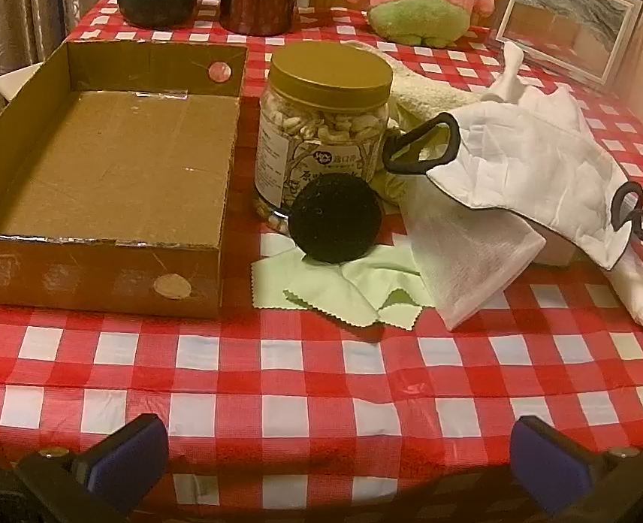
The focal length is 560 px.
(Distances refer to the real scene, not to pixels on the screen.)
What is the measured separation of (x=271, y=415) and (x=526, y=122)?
277mm

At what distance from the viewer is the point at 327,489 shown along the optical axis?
0.32m

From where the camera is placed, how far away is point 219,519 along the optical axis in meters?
0.33

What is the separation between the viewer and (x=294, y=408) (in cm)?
32.3

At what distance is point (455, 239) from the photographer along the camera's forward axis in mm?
399

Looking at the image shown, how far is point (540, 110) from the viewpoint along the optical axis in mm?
440

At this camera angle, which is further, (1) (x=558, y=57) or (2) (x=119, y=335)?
(1) (x=558, y=57)

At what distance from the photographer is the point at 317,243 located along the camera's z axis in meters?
0.41

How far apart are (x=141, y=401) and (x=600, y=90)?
2.540ft

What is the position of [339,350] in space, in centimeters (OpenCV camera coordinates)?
(1.2, 5.9, 37.0)

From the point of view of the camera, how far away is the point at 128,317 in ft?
1.20

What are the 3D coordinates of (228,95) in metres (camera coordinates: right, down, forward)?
(-0.105, -0.187, 0.609)

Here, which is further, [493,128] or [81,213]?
[81,213]

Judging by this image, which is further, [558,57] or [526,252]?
[558,57]

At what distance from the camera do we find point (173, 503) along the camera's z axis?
318 millimetres

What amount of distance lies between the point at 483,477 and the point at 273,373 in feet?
0.49

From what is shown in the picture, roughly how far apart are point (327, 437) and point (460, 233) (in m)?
0.18

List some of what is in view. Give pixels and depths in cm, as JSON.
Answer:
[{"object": "black fuzzy ball", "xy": [336, 219], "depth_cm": 40.6}, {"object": "empty cardboard box", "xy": [92, 170], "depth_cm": 48.0}, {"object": "light green cloth", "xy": [333, 287], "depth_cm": 39.6}, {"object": "thin white tissue", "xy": [468, 261], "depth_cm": 38.7}]
